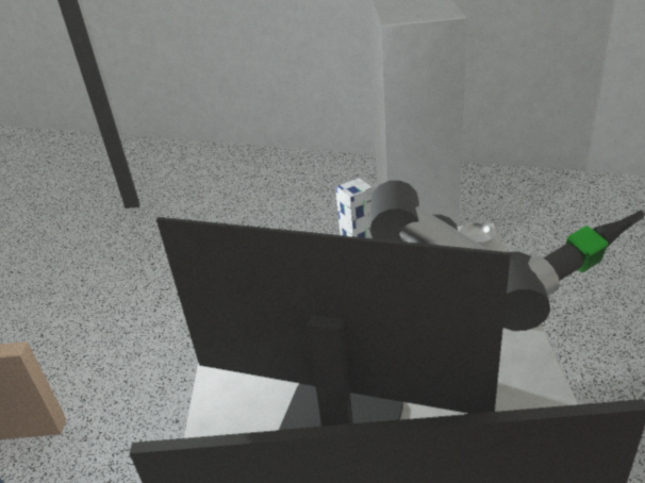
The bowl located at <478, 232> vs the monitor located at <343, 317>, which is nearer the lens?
the monitor
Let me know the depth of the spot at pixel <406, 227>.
1.24 m
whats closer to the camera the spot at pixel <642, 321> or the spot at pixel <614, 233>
the spot at pixel <614, 233>
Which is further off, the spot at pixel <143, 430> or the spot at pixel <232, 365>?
the spot at pixel <143, 430>
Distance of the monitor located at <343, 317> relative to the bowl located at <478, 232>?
0.75 m
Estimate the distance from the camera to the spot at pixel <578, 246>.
1.18 m
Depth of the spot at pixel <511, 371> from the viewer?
1.25 m
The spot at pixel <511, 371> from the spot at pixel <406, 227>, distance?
0.36 m
